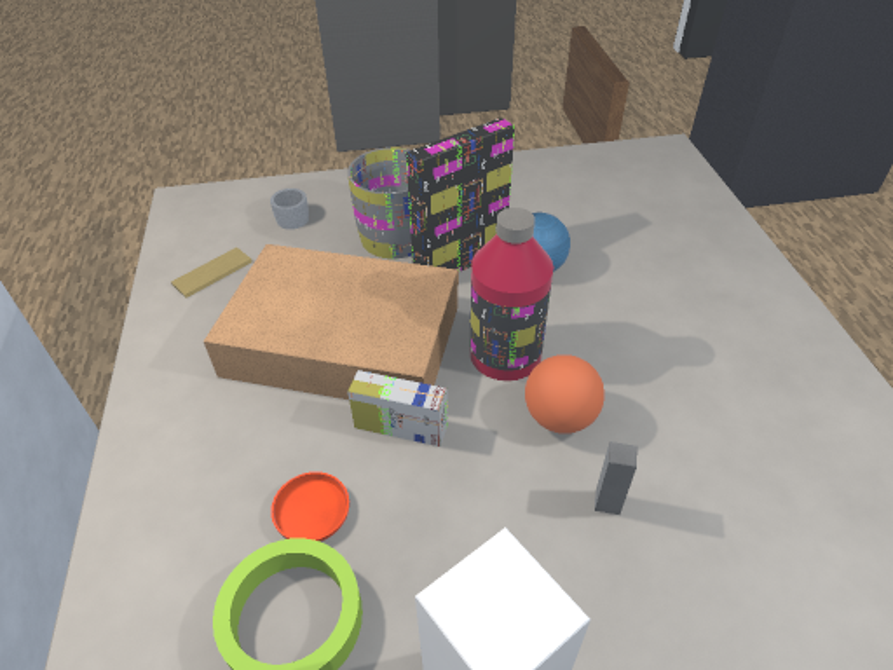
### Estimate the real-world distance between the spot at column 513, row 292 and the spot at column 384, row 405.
around 141 millimetres

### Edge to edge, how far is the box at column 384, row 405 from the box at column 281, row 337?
around 5 millimetres

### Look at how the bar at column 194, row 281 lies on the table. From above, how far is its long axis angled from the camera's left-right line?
around 45°

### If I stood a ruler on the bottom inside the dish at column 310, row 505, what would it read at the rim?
around 7 millimetres

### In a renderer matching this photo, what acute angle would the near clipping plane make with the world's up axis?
around 46°

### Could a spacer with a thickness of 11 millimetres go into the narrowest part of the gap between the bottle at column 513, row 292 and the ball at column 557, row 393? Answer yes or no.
yes

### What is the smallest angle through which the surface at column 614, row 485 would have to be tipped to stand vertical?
around 0°

